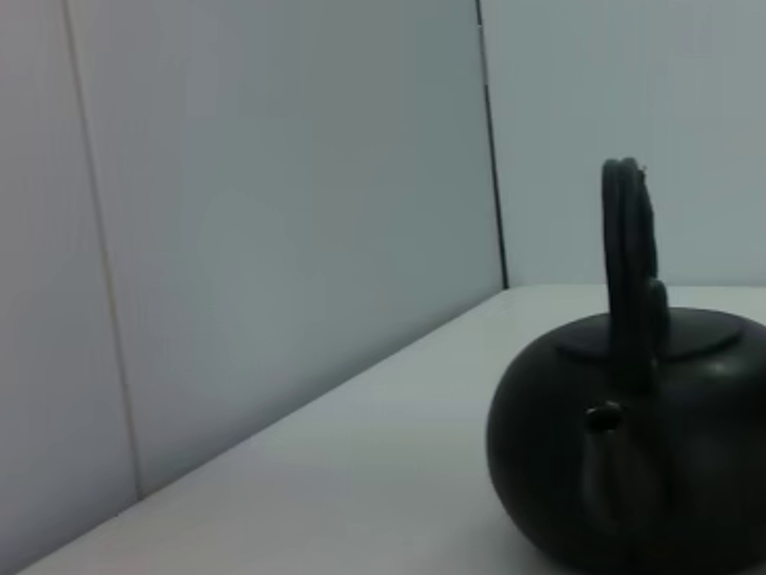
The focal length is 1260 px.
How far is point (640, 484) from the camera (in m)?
0.432
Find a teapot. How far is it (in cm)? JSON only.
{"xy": [663, 445], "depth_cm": 43.9}
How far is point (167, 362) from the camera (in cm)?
66.6
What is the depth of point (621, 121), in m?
0.911
